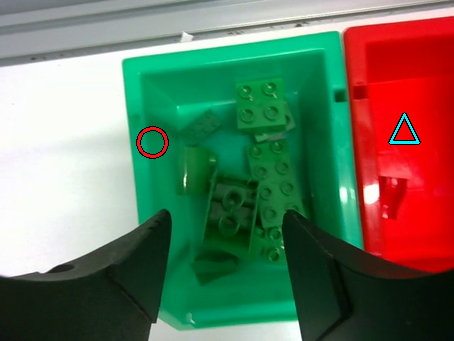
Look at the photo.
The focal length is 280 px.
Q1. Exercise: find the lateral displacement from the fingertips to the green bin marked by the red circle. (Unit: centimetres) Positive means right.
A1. -4.3

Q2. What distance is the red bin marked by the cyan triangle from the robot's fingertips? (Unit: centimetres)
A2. 16.4

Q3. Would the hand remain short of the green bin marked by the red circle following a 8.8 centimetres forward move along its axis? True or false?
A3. false

